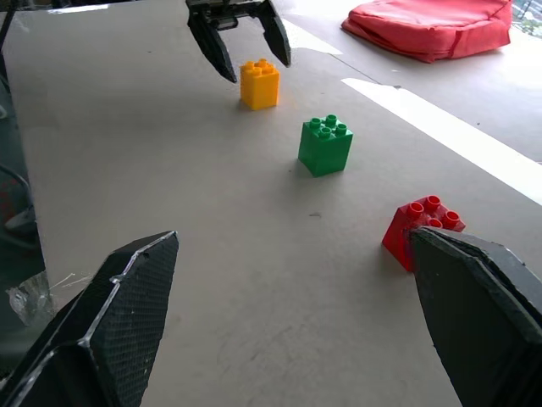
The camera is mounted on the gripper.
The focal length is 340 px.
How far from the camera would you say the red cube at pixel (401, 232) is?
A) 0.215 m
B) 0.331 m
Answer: A) 0.215 m
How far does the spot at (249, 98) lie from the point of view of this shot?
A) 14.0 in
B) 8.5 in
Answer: A) 14.0 in
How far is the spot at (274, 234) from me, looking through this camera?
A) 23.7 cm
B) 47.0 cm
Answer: A) 23.7 cm
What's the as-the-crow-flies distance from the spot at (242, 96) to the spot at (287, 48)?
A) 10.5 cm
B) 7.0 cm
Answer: B) 7.0 cm
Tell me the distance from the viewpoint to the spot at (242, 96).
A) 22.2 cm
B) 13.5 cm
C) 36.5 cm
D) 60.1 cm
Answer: C) 36.5 cm
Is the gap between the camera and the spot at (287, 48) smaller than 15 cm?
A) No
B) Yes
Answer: A) No
